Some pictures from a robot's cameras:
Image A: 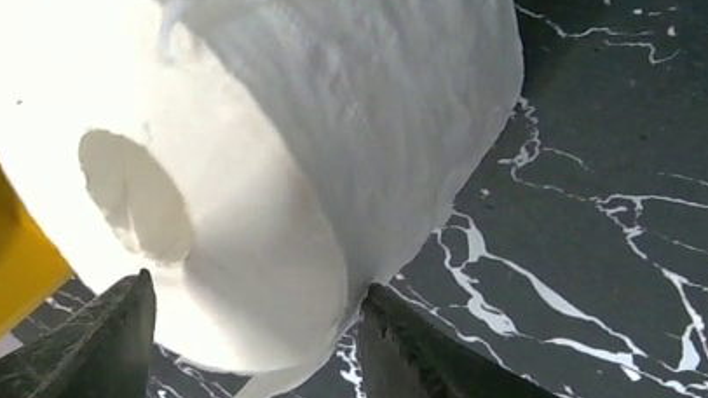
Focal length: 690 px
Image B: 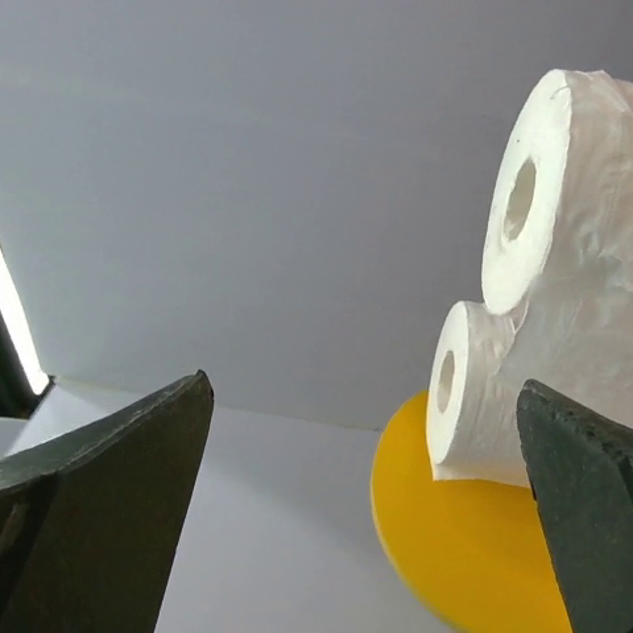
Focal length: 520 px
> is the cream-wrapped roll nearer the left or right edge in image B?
right
